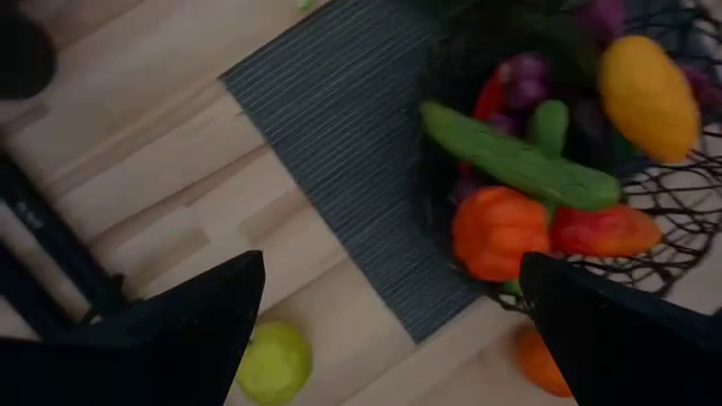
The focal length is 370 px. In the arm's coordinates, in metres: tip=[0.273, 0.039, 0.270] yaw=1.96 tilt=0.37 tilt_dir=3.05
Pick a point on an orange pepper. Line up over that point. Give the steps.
Orange pepper: pixel (496, 231)
Going straight down, the gripper lands at: (328, 217)
Offset right in the picture ≈ 0.109 m
Offset up in the picture ≈ -0.003 m
Picture right, in the arm's axes = (cos(yaw), sin(yaw)) = (cos(1.96), sin(1.96)) = (-0.379, 0.925)
Picture up, in the arm's axes = (-sin(yaw), cos(yaw)) = (-0.925, -0.379)
Move = offset right × picture right + offset up × picture up = 0.109 × (-0.379, 0.925) + (-0.003) × (-0.925, -0.379) = (-0.039, 0.102) m
Goal = tip + move = (0.273, 0.039) + (-0.039, 0.102) = (0.234, 0.141) m
Length of the move = √((-0.039)² + 0.102²) = 0.109 m
Lined up to begin with (within 0.02 m)? 0.109 ≥ 0.02, so no
